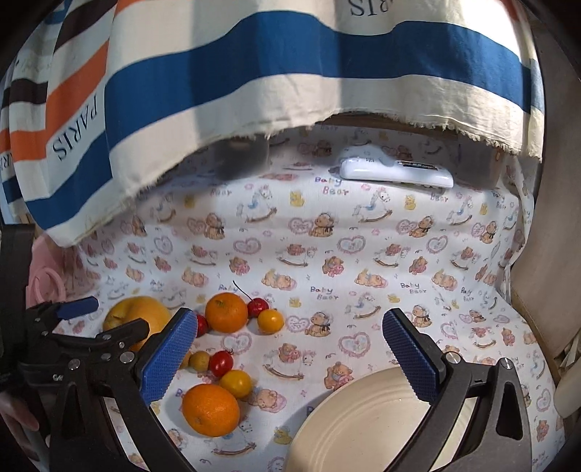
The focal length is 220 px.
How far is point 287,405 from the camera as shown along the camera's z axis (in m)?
0.167

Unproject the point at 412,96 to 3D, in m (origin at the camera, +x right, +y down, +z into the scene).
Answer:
(0.122, -0.148, 0.163)

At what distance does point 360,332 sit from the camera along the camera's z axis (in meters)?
0.233

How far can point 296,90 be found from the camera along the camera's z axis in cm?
14.5

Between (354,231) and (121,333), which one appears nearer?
(121,333)

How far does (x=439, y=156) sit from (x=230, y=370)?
0.426m

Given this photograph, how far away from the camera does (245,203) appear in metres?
0.249

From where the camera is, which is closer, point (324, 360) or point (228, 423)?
point (228, 423)

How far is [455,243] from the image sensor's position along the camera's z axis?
26.0 cm

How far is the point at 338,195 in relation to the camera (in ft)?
0.776

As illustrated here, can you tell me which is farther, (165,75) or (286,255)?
(286,255)

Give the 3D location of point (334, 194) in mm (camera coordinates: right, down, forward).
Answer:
(48, -54, 237)

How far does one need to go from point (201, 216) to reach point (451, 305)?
0.385m

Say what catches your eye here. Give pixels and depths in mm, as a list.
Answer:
- cream plate (363, 421): 139 mm

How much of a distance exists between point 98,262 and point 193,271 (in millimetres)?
221

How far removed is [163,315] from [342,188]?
235mm

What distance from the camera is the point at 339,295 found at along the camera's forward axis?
0.288 m

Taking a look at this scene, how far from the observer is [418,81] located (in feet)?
0.473
